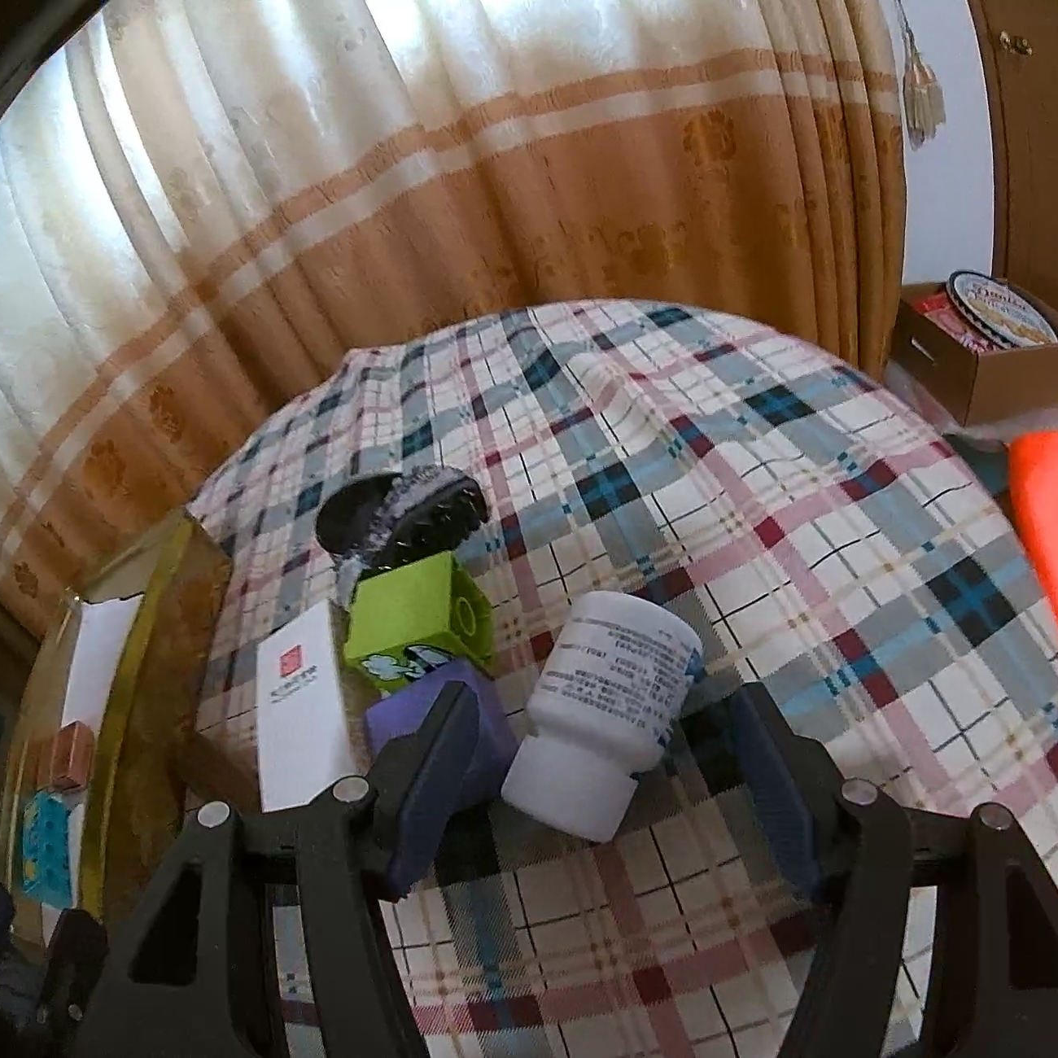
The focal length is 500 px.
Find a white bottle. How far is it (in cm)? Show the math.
Location: (609, 709)
Opposite edges: (534, 685), (667, 744)
Size in pixels = sqrt((667 - 534)**2 + (744 - 685)**2) = 145 px
Actual size ~ 3.3 cm
Distance from the camera = focal length * actual size / size in pixels = 500 * 3.3 / 145 = 11.4 cm
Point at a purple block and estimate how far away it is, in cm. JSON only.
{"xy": [490, 745], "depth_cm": 12.3}
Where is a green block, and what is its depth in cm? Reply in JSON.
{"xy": [421, 623], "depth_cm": 13.8}
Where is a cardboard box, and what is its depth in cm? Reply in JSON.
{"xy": [995, 360], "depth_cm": 53.3}
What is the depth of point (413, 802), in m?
0.071
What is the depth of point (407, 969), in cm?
9.9
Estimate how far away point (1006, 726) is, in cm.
9.1
